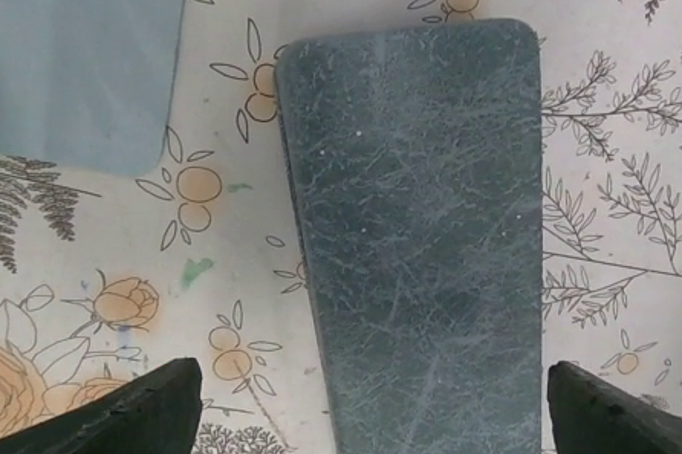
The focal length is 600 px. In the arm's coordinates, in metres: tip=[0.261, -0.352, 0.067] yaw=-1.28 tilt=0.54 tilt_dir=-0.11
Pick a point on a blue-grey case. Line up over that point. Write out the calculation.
Blue-grey case: at (413, 266)
Spot straight below the gripper: (355, 339)
Offset right in the picture ≈ 0.016 m
Offset up in the picture ≈ 0.020 m
Picture right, in the arm's axes = (cos(yaw), sin(yaw)) = (cos(-1.28), sin(-1.28)) = (0.287, -0.958)
Picture up, in the arm's axes = (-sin(yaw), cos(yaw)) = (0.958, 0.287)
Move = offset right · picture right + offset up · picture up = 0.016 · (0.287, -0.958) + 0.020 · (0.958, 0.287) = (0.024, -0.010) m
Target = tip + move = (0.261, -0.352) + (0.024, -0.010) = (0.285, -0.362) m
Length of the move = √(0.024² + (-0.010)²) = 0.026 m
Already lined up (within 0.02 m)? 0.026 ≥ 0.02, so no
